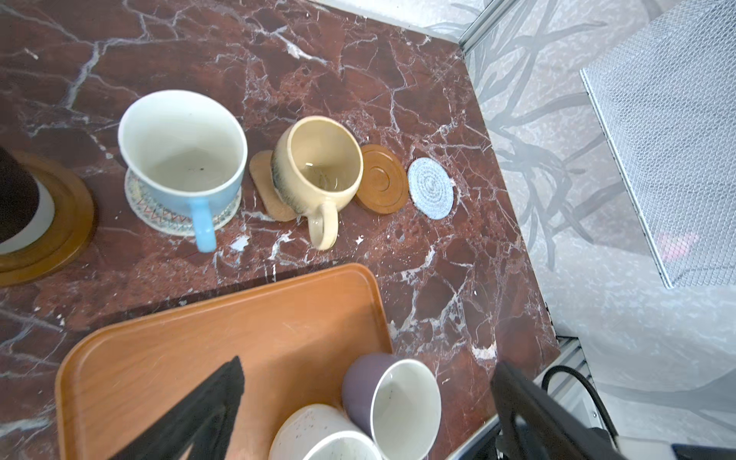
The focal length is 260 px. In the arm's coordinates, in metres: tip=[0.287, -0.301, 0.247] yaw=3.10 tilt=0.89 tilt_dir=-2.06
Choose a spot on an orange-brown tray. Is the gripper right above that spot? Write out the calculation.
Orange-brown tray: at (297, 326)
Where the gripper would land: (265, 338)
Error right in the image ≈ 0.035 m
Error up in the image ≈ 0.011 m
Image right, in the arm's axes = (cos(yaw), sin(yaw)) = (cos(3.10), sin(3.10)) = (-0.999, 0.042)
Image up, in the arm's axes = (-sin(yaw), cos(yaw)) = (-0.042, -0.999)
Move = error right · image right + error up · image up = 0.035 · (-0.999, 0.042) + 0.011 · (-0.042, -0.999) = (-0.035, -0.010) m
Goal = tip + move = (0.287, -0.301) + (-0.035, -0.010) = (0.252, -0.311) m
Length of the move = √((-0.035)² + (-0.010)²) = 0.036 m
Lined up (within 0.02 m)? 0.036 ≥ 0.02, so no
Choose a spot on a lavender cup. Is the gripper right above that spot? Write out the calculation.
Lavender cup: at (392, 403)
Where the gripper would land: (265, 338)
Error right in the image ≈ 0.157 m
Error up in the image ≈ -0.077 m
Image right, in the arm's axes = (cos(yaw), sin(yaw)) = (cos(3.10), sin(3.10)) = (-0.999, 0.042)
Image up, in the arm's axes = (-sin(yaw), cos(yaw)) = (-0.042, -0.999)
Move = error right · image right + error up · image up = 0.157 · (-0.999, 0.042) + (-0.077) · (-0.042, -0.999) = (-0.154, 0.084) m
Goal = tip + move = (0.287, -0.301) + (-0.154, 0.084) = (0.133, -0.217) m
Length of the move = √((-0.154)² + 0.084²) = 0.175 m
Lined up (within 0.02 m)? 0.175 ≥ 0.02, so no
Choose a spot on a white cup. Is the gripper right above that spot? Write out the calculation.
White cup: at (318, 435)
Where the gripper would land: (265, 338)
Error right in the image ≈ 0.037 m
Error up in the image ≈ -0.068 m
Image right, in the arm's axes = (cos(yaw), sin(yaw)) = (cos(3.10), sin(3.10)) = (-0.999, 0.042)
Image up, in the arm's axes = (-sin(yaw), cos(yaw)) = (-0.042, -0.999)
Move = error right · image right + error up · image up = 0.037 · (-0.999, 0.042) + (-0.068) · (-0.042, -0.999) = (-0.034, 0.069) m
Goal = tip + move = (0.287, -0.301) + (-0.034, 0.069) = (0.253, -0.232) m
Length of the move = √((-0.034)² + 0.069²) = 0.077 m
Lined up (within 0.02 m)? 0.077 ≥ 0.02, so no
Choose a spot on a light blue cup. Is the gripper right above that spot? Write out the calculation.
Light blue cup: at (180, 135)
Where the gripper would land: (265, 338)
Error right in the image ≈ -0.104 m
Error up in the image ≈ 0.174 m
Image right, in the arm's axes = (cos(yaw), sin(yaw)) = (cos(3.10), sin(3.10)) = (-0.999, 0.042)
Image up, in the arm's axes = (-sin(yaw), cos(yaw)) = (-0.042, -0.999)
Move = error right · image right + error up · image up = -0.104 · (-0.999, 0.042) + 0.174 · (-0.042, -0.999) = (0.097, -0.178) m
Goal = tip + move = (0.287, -0.301) + (0.097, -0.178) = (0.384, -0.479) m
Length of the move = √(0.097² + (-0.178)²) = 0.203 m
Lined up (within 0.02 m)? 0.203 ≥ 0.02, so no
